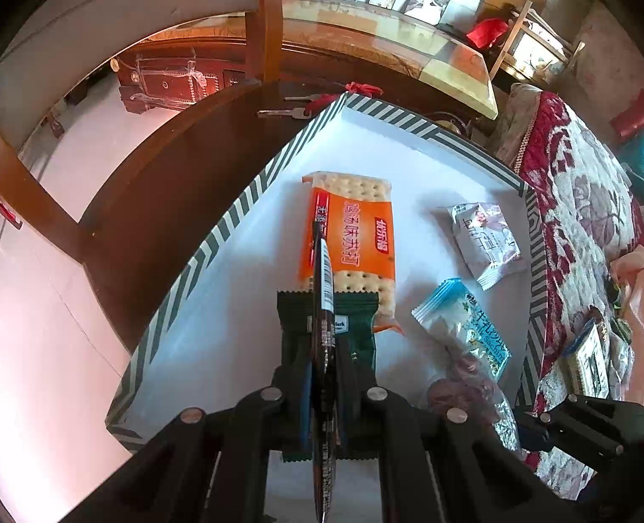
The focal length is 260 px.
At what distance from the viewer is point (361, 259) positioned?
0.495 feet

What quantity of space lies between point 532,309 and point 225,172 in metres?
0.28

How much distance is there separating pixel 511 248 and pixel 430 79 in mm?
379

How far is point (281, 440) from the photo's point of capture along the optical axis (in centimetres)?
6.1

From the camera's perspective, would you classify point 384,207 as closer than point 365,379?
No

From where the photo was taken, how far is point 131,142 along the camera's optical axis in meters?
0.80

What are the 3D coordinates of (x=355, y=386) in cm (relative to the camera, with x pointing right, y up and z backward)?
(1.1, -4.2, -7.9)

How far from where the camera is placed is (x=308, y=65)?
1.512 feet

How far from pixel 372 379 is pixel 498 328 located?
0.14 meters

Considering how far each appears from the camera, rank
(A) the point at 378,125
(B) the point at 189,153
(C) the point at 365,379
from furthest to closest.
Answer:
(A) the point at 378,125 > (B) the point at 189,153 > (C) the point at 365,379

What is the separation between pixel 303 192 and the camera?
18.5 centimetres

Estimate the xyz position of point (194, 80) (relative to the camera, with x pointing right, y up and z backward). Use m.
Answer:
(-0.409, 0.590, -0.609)

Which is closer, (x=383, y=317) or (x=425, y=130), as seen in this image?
(x=383, y=317)

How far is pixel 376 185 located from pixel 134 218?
0.20 metres

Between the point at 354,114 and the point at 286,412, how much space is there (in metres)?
0.26

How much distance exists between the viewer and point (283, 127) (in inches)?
9.34

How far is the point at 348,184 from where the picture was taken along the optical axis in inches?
7.01

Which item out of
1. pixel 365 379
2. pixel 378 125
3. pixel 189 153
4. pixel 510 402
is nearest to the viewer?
pixel 365 379

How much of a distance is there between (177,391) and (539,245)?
29.1cm

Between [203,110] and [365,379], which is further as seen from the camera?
[203,110]

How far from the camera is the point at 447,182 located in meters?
0.22

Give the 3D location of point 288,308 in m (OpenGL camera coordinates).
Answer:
(-0.017, -0.023, -0.128)

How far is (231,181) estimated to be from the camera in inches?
7.82
